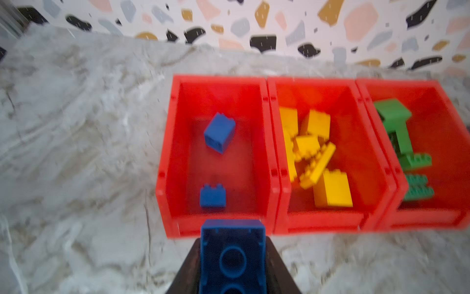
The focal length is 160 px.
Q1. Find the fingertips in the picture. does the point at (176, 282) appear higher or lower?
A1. lower

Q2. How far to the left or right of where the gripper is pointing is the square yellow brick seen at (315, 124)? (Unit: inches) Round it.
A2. right by 5 inches

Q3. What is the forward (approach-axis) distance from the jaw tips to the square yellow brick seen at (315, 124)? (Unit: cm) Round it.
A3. about 18 centimeters

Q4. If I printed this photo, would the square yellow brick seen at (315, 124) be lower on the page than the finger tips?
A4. no

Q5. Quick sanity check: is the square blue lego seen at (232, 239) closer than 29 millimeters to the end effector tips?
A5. yes

